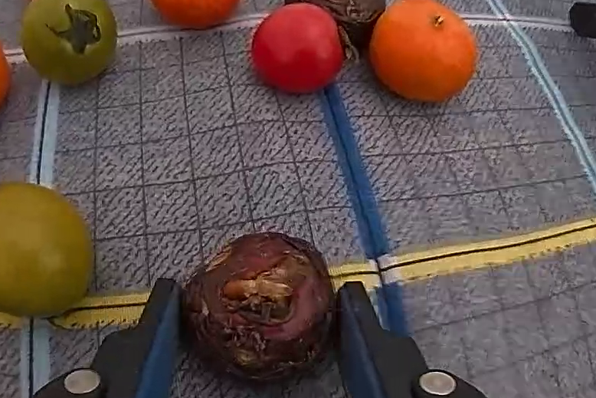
The estimated distance from the yellow-green fruit located at (27, 249) to the green tomato located at (68, 32) is 8 centimeters.
The red fruit located at (298, 47) is approximately 3 centimeters in width.
Between the green tomato located at (68, 32) and the yellow-green fruit located at (27, 249), the one that lies farther from the camera is the green tomato.
Measured across, the wrinkled dark purple fruit located at (260, 326) comes to 4 centimeters.
